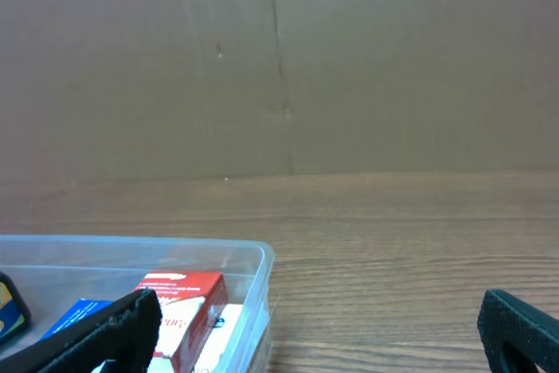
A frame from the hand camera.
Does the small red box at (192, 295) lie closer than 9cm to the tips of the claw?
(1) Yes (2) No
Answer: 2
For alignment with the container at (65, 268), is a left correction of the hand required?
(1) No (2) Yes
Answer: 2
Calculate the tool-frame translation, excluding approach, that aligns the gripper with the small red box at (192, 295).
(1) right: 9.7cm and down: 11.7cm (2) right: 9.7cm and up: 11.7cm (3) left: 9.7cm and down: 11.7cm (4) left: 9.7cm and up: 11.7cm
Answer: 3
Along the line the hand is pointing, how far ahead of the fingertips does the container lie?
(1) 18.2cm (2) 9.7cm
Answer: 1
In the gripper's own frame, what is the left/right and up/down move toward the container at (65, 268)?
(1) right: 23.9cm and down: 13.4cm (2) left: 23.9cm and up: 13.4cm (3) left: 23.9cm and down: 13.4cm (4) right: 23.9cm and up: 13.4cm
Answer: 3
